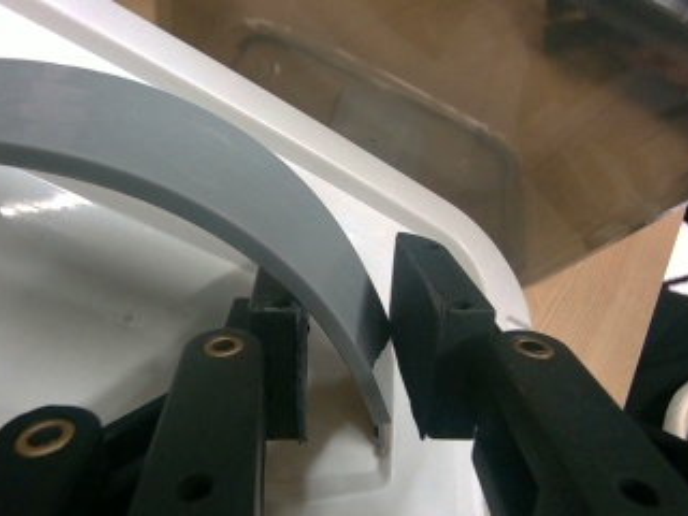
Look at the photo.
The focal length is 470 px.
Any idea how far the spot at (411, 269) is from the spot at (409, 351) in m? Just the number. 0.016
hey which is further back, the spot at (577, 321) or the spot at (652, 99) spot at (577, 321)
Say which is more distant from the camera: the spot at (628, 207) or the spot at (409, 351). spot at (628, 207)
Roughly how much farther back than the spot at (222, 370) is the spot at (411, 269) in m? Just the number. 0.029
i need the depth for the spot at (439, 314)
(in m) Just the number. 0.079
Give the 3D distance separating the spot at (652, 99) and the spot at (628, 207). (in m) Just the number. 0.047
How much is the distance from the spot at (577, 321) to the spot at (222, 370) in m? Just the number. 0.236
